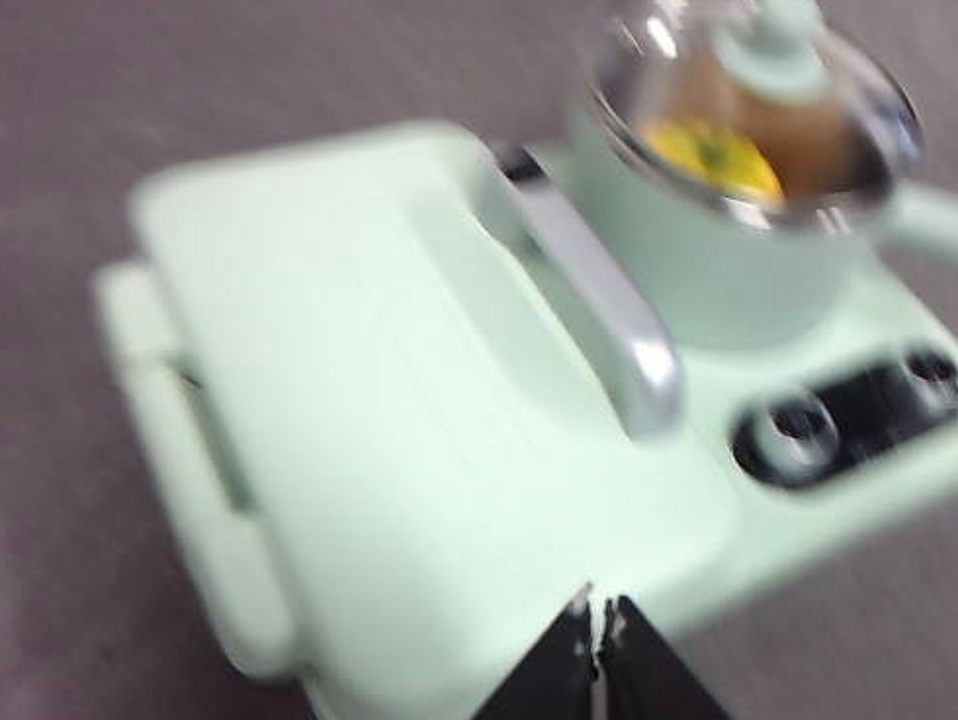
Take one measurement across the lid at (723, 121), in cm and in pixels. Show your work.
Actual span ≈ 9.7 cm
Endpoints: (663, 179), (824, 25)
Apparent span = √((824 − 663)² + (179 − 25)²) = 223 px
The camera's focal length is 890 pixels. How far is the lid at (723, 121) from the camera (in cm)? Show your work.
Distance from the camera = focal length × actual span ÷ apparent span = 890 × 9.7 ÷ 223 = 38.7 cm
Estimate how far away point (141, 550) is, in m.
0.38
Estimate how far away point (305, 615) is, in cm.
28.8
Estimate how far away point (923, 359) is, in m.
0.43
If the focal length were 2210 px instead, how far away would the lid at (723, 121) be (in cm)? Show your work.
Distance from the camera = focal length × actual span ÷ apparent span = 2210 × 9.7 ÷ 223 = 96.1 cm
